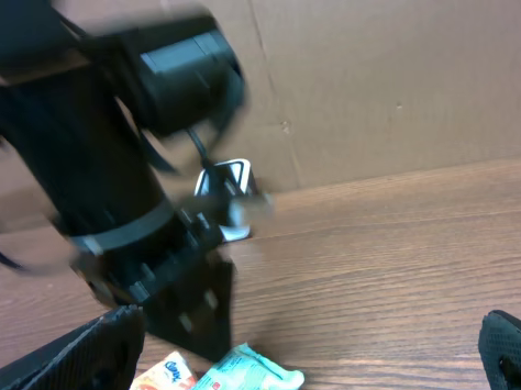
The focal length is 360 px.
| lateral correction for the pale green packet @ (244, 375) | left |
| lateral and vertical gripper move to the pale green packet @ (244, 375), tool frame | left by 5 centimeters and down by 17 centimeters |
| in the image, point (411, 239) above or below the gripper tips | above |
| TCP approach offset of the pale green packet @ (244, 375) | 12 centimeters |
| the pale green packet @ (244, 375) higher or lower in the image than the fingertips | lower |
